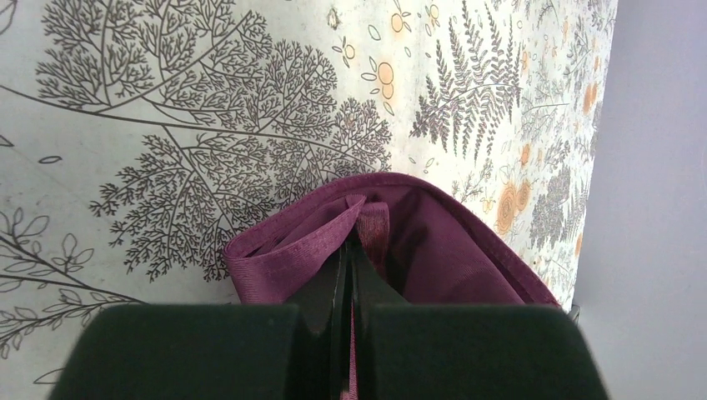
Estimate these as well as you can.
Who's farther from the camera here, the point at column 465, row 222 or the point at column 120, row 197?
(A) the point at column 465, row 222
(B) the point at column 120, row 197
Answer: A
What's the length of the vector from the point at column 120, row 197 to the point at column 579, row 192?
(A) 11.4 inches
(B) 46.1 inches
(C) 22.9 inches
Answer: C
the depth at the point at column 27, row 344?
(A) 1.2 inches
(B) 3.3 inches
(C) 1.6 inches
(D) 2.3 inches
Answer: B
Please report the distance between the lens and the point at column 610, row 332.
(A) 15.5 inches
(B) 43.3 inches
(C) 72.3 inches
(D) 25.9 inches
Answer: D
How far does the point at column 682, row 162 sit from the point at column 27, row 344?
(A) 29.6 inches
(B) 108.6 inches
(C) 56.6 inches
(D) 15.4 inches
Answer: A
When you look at this photo, can you tell me which of the two, the point at column 213, row 77 or the point at column 579, row 192, is positioned farther away from the camera that took it?
(A) the point at column 213, row 77
(B) the point at column 579, row 192
Answer: B
From this vantage point, how far off is the point at column 682, row 162?
(A) 31.1 inches
(B) 44.9 inches
(C) 21.6 inches
(D) 64.8 inches
Answer: C
